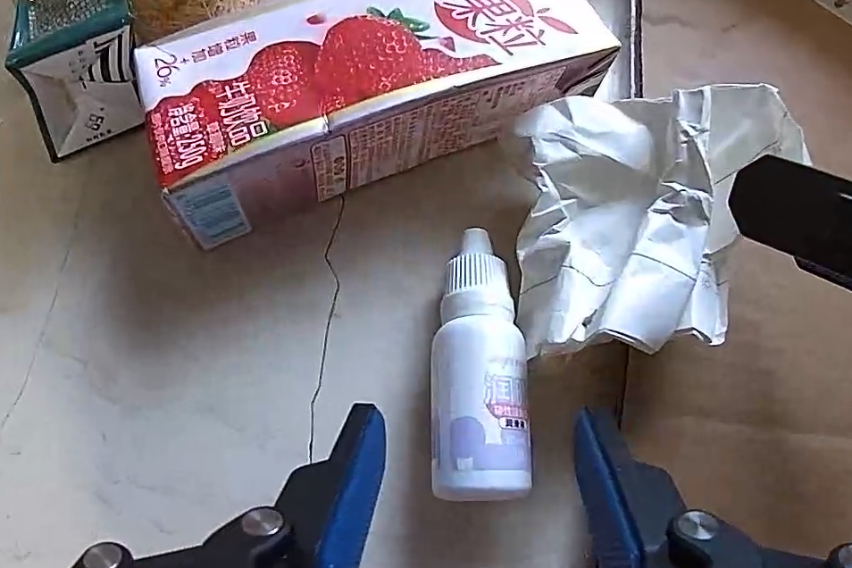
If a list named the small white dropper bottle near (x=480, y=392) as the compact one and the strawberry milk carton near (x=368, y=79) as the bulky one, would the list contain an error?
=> no
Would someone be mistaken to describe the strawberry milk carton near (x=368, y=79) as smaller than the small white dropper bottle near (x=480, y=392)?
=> yes
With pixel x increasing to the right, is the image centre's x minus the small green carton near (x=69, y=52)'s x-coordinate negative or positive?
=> positive
